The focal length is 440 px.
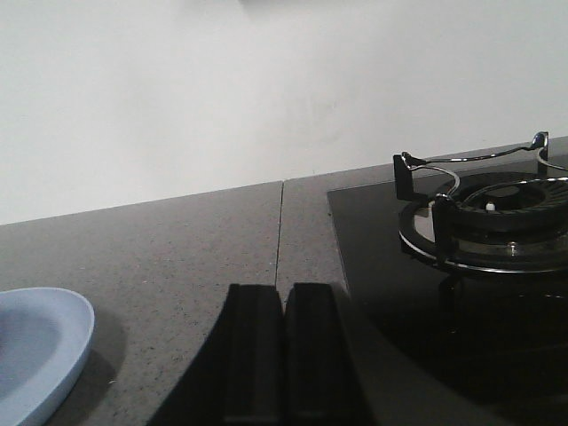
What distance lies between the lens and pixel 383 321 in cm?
30.0

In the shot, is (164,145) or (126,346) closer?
(126,346)

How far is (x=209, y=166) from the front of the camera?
677mm

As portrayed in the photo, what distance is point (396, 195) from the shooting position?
1.551ft

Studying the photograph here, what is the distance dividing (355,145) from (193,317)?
1.303 feet

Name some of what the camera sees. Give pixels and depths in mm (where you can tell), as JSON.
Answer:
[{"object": "plate", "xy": [39, 342], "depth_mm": 341}, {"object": "metal burner grate", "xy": [484, 209], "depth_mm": 367}, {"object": "black glass hob", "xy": [417, 293]}]

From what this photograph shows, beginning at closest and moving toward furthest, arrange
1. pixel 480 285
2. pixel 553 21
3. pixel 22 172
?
1. pixel 480 285
2. pixel 553 21
3. pixel 22 172

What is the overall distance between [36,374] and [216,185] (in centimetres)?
41.1

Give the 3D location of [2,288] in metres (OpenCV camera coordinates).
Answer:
(-0.302, 0.096, 0.474)

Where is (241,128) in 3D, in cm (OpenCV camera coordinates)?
(-6.3, -10.6, 65.6)

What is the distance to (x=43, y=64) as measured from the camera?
2.073 feet

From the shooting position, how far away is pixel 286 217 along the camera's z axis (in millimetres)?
524

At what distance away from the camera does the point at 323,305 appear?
0.101 metres

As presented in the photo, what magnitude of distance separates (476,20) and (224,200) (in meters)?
0.424

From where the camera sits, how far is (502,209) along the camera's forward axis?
0.367 metres

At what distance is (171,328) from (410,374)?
0.976 feet

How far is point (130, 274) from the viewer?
450 mm

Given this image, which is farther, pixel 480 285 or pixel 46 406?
pixel 480 285
